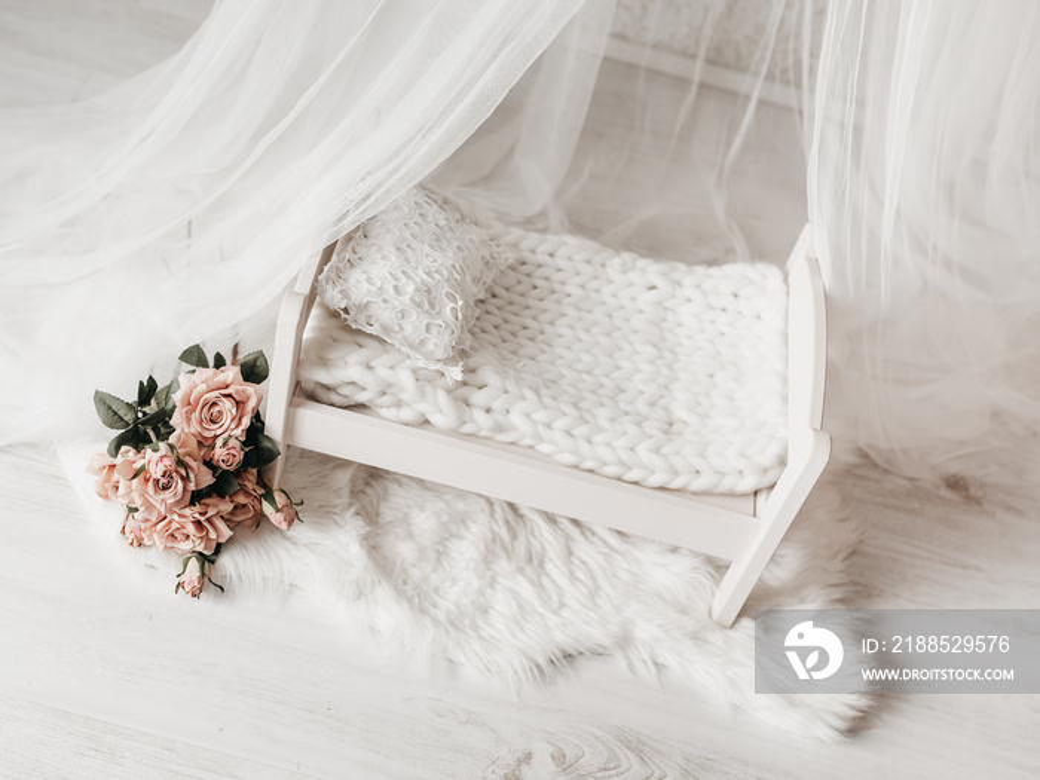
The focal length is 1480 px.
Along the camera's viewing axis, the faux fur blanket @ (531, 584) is 1423 millimeters out.
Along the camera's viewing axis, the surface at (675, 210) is 1832 millimeters out.
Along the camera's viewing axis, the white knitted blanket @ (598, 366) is 1419 millimeters out.
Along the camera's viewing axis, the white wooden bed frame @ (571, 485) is 1330 millimeters out.
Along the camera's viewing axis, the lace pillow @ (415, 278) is 1320 millimeters out.
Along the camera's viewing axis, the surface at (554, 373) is 1399 millimeters out.
